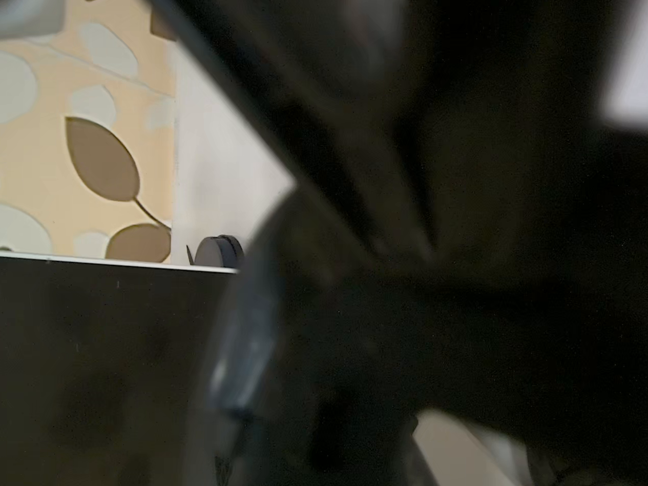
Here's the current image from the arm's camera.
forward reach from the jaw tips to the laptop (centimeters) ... 7.2
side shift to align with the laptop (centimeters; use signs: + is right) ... -17.6
